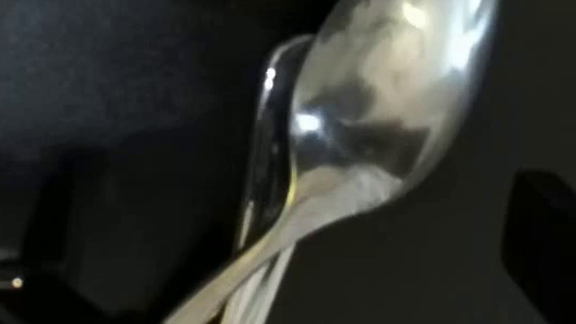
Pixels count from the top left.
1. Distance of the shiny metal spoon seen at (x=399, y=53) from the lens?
0.169 m.
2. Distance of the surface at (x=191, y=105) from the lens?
0.174 m.
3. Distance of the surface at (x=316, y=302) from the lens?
0.195 m.
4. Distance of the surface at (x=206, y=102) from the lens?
0.174 m.
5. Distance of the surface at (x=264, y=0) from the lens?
0.171 m.
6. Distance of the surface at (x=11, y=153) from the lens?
0.166 m.
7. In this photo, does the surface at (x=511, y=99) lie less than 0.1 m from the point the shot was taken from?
No.
